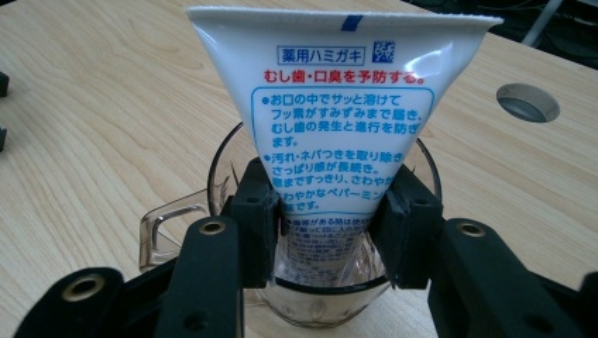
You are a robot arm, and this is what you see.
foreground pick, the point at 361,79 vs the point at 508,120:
the point at 361,79
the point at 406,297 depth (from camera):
17 centimetres
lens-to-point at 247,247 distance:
8 centimetres
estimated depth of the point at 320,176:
8 centimetres
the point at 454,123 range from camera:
25 centimetres
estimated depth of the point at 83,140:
25 centimetres
